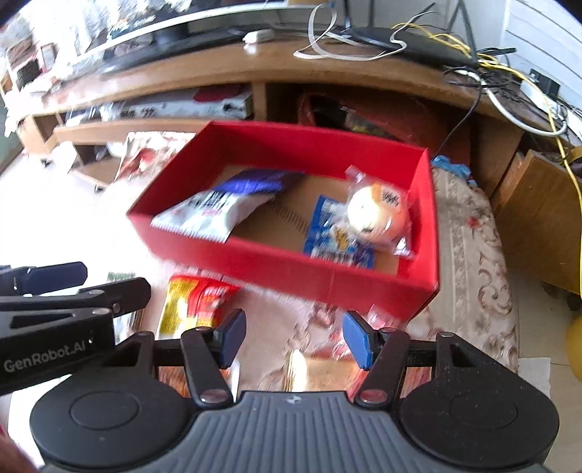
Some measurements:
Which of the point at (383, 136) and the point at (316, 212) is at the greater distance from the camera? the point at (383, 136)
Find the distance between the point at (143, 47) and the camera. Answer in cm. 58.1 centimeters
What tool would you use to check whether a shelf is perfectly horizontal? A spirit level
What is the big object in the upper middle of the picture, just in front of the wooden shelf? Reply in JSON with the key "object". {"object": "red open-topped box"}
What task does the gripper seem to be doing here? Sorting packets into a box
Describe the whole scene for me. A black gripper is held over a patterned cloth where several small packets are lying. Beyond them is an open box with a few more packets inside. Behind it stands a wooden unit with white, yellow and black cables across its top.
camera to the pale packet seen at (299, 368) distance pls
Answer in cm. 20.6 centimeters
